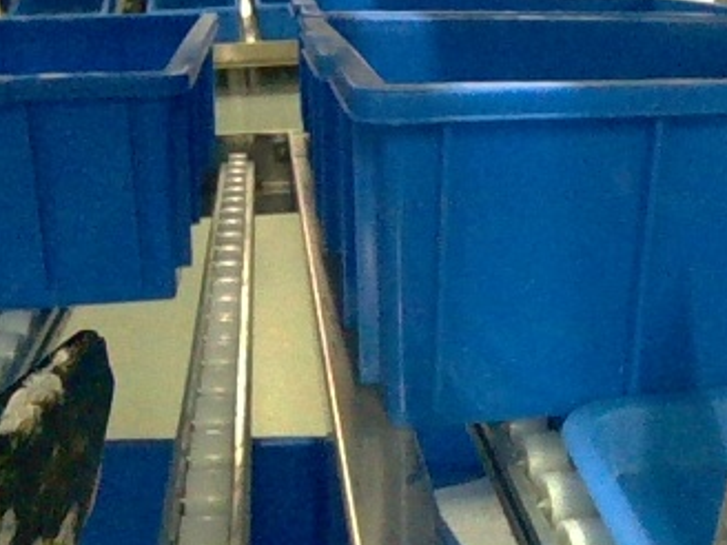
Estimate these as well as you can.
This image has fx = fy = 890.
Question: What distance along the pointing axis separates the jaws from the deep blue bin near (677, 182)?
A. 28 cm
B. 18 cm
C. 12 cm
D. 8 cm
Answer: A

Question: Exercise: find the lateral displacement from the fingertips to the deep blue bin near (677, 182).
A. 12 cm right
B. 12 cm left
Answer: A

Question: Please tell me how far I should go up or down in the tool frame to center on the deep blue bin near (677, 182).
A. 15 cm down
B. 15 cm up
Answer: A

